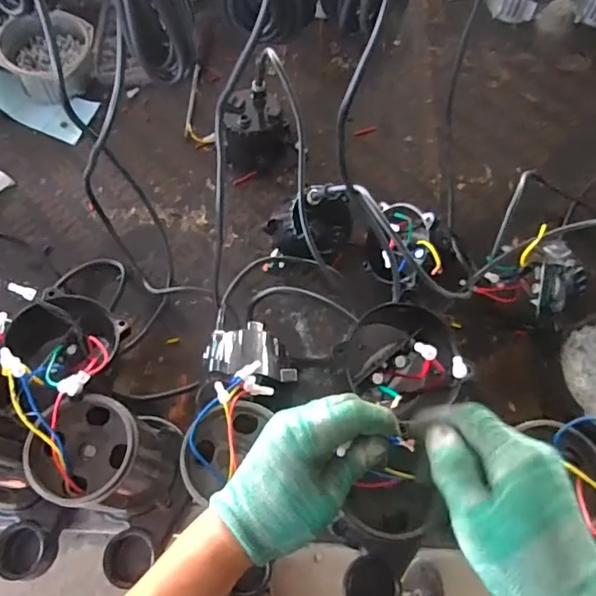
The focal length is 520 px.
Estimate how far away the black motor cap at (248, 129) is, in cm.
75.1
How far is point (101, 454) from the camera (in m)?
0.47
